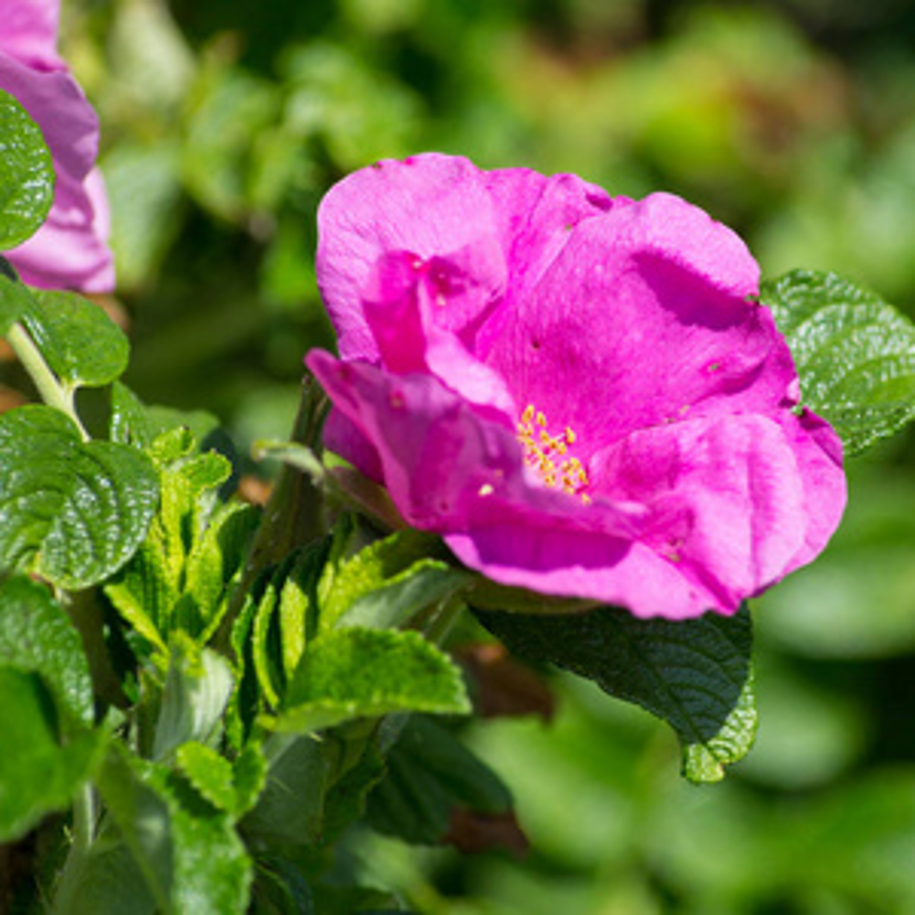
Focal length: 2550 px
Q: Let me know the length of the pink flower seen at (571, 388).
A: Approximately 7.6 centimeters.
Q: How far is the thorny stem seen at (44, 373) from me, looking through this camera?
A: Somewhere near 32.9 centimeters.
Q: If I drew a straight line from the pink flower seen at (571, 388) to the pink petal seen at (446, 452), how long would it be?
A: Around 4.0 centimeters, point to point.
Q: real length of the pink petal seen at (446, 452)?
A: Roughly 4.3 centimeters.
